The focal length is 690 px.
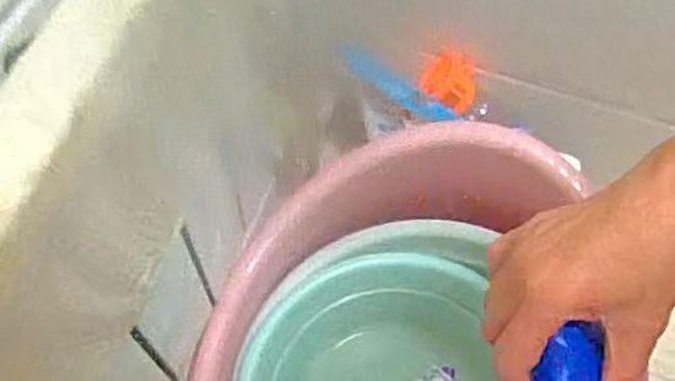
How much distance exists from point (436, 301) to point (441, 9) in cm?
44.7

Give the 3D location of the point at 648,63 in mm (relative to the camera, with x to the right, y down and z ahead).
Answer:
(508, -207, 1132)

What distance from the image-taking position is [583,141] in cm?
118.9

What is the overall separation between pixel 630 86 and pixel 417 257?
518 millimetres

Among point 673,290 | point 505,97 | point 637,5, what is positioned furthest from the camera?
point 505,97

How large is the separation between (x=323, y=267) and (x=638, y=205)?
59.9cm

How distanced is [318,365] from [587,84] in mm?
642

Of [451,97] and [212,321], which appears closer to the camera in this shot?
[212,321]

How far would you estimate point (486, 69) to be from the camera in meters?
1.141

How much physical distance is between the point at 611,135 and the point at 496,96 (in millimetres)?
211

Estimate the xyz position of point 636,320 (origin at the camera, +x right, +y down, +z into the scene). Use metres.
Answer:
(0.153, 0.066, 0.354)

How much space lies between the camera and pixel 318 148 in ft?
4.224

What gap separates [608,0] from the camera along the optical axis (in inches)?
41.22

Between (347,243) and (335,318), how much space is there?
0.337 feet

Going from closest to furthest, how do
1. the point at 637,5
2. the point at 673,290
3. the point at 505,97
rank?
the point at 673,290 < the point at 637,5 < the point at 505,97

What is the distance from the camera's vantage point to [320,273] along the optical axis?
0.908 metres

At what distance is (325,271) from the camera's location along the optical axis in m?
0.910

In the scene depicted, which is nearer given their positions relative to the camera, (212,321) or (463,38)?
(212,321)

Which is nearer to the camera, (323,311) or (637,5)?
(323,311)

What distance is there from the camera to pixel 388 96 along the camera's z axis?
112.8 centimetres

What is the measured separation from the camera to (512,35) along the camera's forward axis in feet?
3.586

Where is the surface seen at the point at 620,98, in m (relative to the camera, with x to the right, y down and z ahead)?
(0.472, -0.153, 1.159)

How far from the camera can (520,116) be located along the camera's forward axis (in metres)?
1.179
